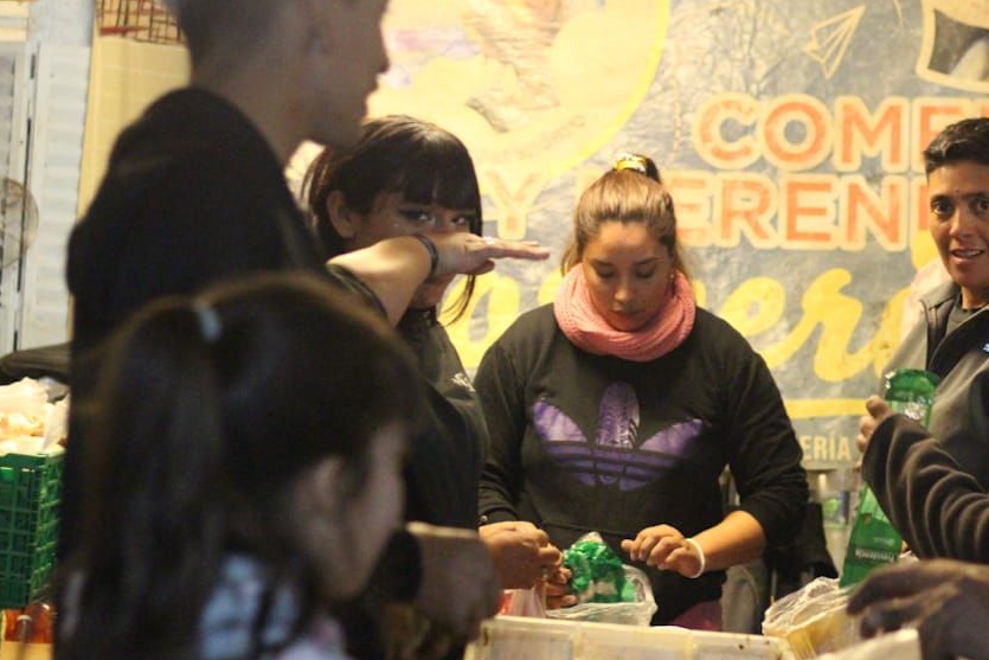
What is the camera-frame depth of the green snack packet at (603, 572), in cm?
330.3
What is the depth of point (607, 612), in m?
3.236
